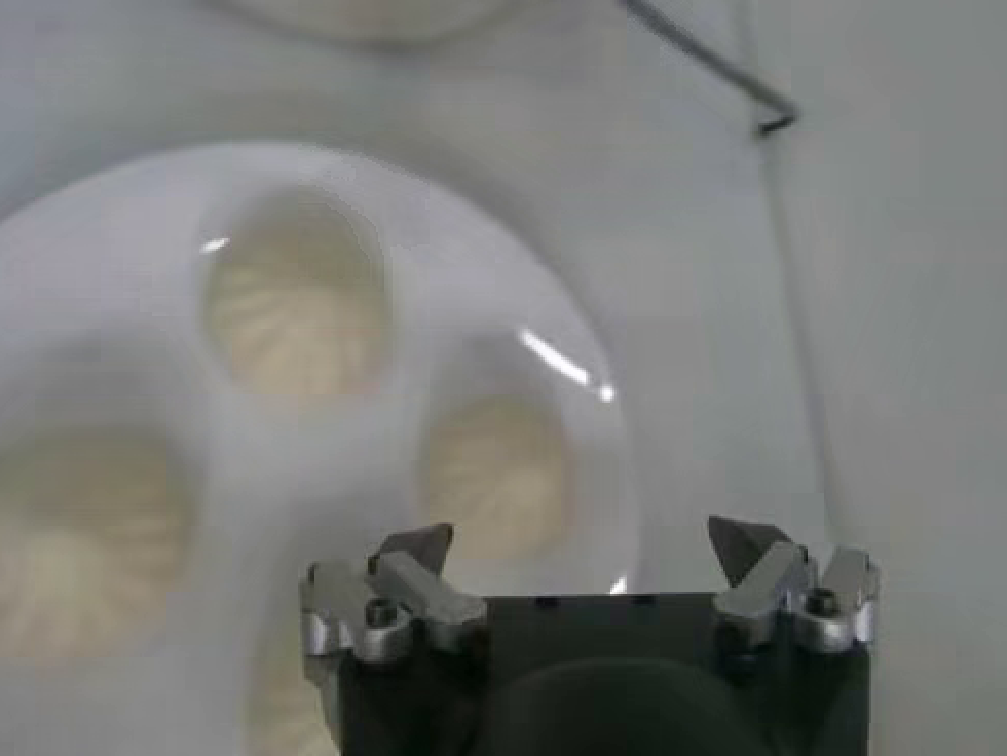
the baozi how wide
0.082 metres.

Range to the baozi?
0.358 metres.

